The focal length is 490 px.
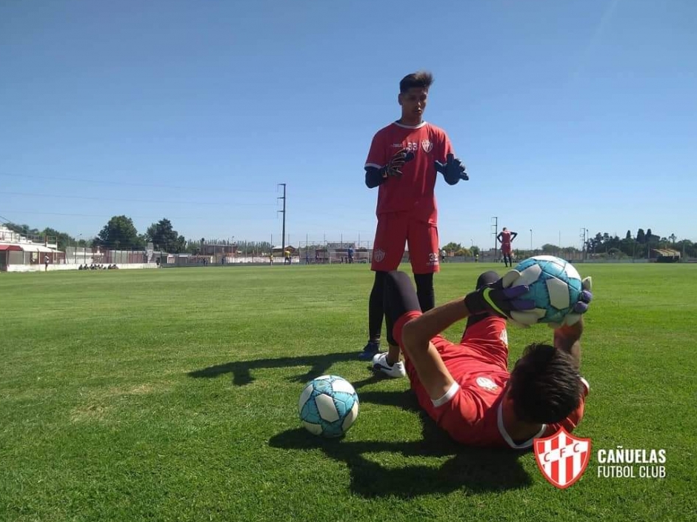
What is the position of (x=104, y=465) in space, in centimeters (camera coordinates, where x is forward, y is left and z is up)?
(236, 119, -99)

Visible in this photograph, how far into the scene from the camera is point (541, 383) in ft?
7.01

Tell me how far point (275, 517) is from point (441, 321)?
1.08 metres

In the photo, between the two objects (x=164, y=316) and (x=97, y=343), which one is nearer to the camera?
(x=97, y=343)

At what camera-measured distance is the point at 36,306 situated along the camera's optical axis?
9893 mm

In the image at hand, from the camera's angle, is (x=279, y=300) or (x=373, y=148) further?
(x=279, y=300)

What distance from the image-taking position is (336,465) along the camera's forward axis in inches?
92.1

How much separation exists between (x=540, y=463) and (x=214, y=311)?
7147mm

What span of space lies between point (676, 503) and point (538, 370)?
0.73 meters

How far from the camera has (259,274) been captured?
2684cm

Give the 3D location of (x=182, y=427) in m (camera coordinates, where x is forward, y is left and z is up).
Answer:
(2.86, 0.98, -0.98)

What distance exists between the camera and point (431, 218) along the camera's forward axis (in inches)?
191

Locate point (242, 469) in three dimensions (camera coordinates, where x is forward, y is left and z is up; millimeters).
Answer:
(2294, 500, -987)

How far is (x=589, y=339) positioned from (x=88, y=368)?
512 cm

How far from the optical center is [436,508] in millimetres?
1963

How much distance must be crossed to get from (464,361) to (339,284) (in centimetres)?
1261

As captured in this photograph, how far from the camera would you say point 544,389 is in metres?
2.12

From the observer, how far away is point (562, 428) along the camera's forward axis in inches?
94.1

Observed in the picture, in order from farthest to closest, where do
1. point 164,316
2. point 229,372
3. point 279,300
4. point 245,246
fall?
point 245,246 > point 279,300 > point 164,316 > point 229,372

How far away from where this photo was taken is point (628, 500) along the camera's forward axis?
203 centimetres

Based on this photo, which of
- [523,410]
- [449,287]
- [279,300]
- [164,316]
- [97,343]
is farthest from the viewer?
[449,287]

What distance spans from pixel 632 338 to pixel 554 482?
3969 mm

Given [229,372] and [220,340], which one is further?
[220,340]
